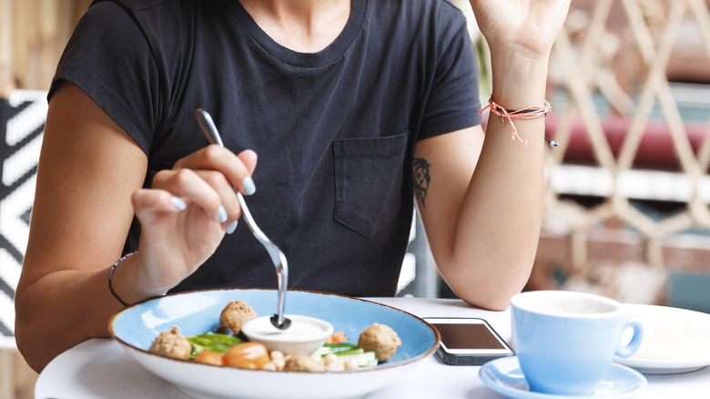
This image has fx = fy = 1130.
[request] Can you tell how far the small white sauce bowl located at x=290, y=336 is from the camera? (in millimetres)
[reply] Roughly 889 millimetres from the viewpoint.
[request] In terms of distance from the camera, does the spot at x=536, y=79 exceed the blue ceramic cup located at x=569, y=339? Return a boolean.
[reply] true
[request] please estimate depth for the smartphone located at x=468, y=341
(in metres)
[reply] Looks like 0.990 metres.
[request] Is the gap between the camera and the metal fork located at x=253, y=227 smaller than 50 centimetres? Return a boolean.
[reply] false
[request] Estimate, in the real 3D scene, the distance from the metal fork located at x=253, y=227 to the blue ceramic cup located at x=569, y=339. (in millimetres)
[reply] About 284 millimetres.
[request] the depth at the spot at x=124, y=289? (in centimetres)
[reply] The spot at x=124, y=289 sits about 99.2 centimetres away.
